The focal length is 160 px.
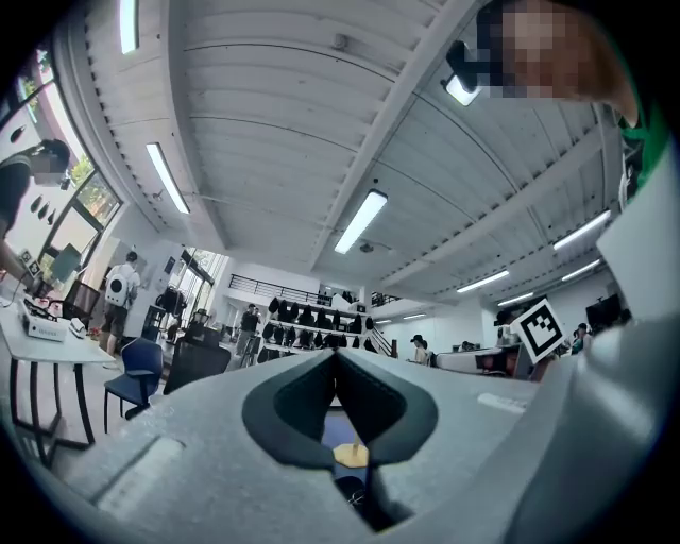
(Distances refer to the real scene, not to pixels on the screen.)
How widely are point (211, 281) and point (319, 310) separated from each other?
5120mm

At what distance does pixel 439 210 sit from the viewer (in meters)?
1.913

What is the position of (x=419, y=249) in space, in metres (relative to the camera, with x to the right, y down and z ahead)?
(1.507, -0.381, 2.760)

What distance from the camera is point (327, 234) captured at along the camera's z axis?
238.6 centimetres

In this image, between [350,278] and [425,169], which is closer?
[425,169]

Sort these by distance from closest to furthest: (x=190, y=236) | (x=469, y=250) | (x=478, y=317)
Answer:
(x=469, y=250)
(x=190, y=236)
(x=478, y=317)

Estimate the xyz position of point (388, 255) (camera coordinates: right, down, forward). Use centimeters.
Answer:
(100.4, -28.2, 307.2)

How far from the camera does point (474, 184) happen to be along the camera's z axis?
1.441 meters

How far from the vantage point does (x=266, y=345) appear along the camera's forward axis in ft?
7.735

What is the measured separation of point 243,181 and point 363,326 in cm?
323.7

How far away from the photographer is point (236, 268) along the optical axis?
6042 mm

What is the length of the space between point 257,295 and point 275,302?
158.06 inches

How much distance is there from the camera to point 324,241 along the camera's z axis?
2576mm

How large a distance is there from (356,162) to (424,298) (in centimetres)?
447.8

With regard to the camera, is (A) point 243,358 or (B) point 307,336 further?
(A) point 243,358

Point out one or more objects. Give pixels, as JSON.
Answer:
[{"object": "case", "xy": [350, 492]}]

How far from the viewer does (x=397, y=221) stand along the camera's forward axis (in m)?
2.219

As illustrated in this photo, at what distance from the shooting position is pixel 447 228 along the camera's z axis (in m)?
2.191
